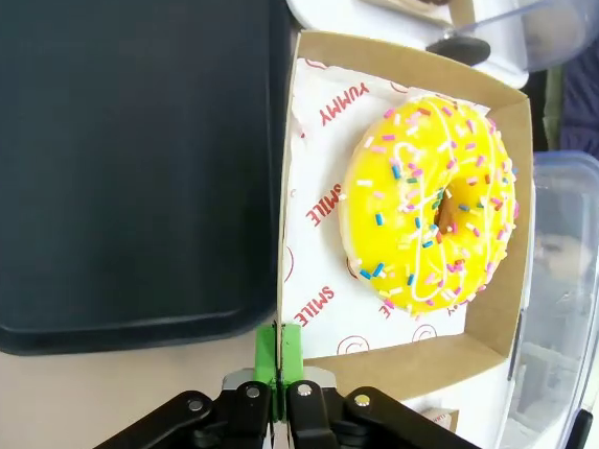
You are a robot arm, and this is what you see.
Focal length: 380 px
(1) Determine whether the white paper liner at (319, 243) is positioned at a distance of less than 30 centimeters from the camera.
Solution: Yes.
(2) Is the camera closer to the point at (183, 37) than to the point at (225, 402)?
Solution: No.
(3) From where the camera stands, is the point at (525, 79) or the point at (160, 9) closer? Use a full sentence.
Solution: Looking at the point at (525, 79) and the point at (160, 9), the camera sits closer to the point at (160, 9).
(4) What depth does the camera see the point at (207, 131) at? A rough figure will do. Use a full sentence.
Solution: The point at (207, 131) appears at a camera distance of 26 centimeters.
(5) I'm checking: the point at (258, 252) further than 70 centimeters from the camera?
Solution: No.
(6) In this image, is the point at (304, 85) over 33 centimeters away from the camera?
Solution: No.
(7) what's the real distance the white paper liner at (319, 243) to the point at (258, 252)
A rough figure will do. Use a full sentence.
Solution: The Euclidean distance from the white paper liner at (319, 243) to the point at (258, 252) measures 14 centimeters.
